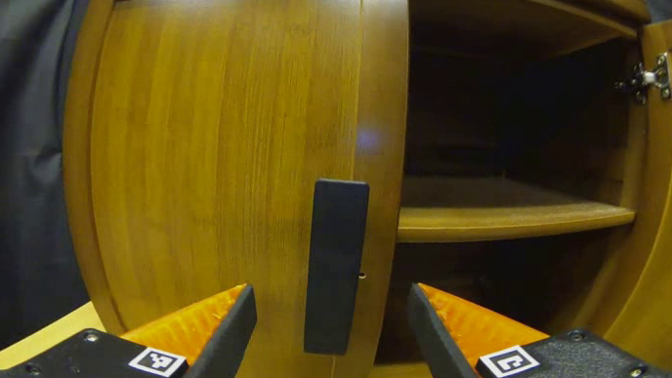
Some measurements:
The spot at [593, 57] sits 24.0 centimetres from the camera.
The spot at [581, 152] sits 28.9 centimetres from the camera.
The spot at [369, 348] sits 24.0 centimetres from the camera.
